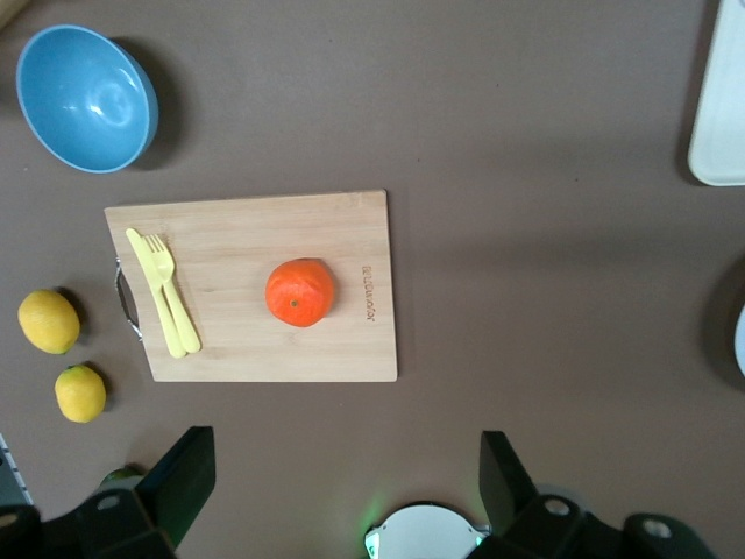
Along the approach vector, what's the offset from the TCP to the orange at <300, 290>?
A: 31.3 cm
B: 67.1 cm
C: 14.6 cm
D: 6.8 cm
A: 31.3 cm
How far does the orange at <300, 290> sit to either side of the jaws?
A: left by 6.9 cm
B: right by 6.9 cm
A: left by 6.9 cm
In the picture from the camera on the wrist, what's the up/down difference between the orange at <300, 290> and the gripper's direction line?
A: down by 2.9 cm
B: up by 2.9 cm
B: up by 2.9 cm
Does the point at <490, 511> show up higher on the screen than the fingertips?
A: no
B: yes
A: no
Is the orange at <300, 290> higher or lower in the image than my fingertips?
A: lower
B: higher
B: higher
